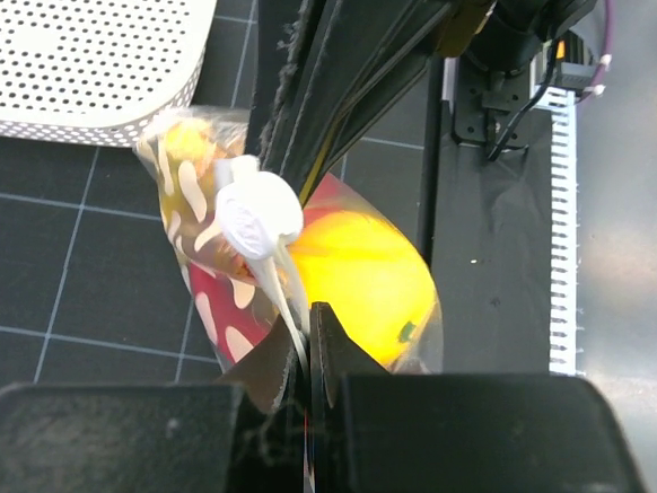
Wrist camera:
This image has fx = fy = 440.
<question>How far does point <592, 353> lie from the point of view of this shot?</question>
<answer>37.1 cm, roughly.</answer>
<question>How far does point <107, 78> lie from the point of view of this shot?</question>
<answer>39.6 cm, roughly.</answer>
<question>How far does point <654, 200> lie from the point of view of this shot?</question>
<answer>40.9 cm, roughly.</answer>
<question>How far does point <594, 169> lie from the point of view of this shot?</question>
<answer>41.2 cm, roughly.</answer>
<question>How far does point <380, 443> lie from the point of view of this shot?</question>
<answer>3.1 cm, roughly.</answer>
